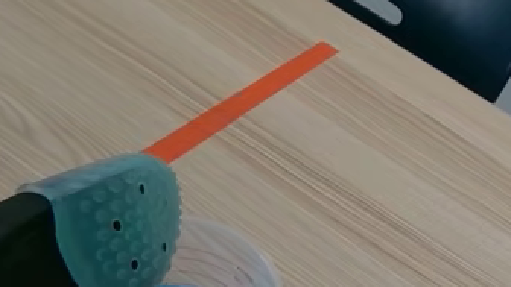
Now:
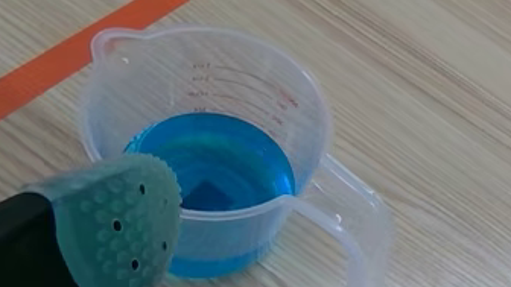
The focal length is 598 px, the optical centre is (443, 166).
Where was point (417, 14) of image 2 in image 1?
[374, 171]
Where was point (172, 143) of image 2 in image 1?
out of view
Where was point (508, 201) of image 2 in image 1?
out of view
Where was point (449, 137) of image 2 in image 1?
out of view
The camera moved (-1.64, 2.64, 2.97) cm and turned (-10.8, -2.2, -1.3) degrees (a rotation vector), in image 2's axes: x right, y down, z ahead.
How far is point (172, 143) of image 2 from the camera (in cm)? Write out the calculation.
In image 1: out of view, so can't triangulate
Depth ~ 28.8 cm
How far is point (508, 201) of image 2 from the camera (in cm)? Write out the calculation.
In image 1: out of view, so can't triangulate
Depth ~ 37.5 cm
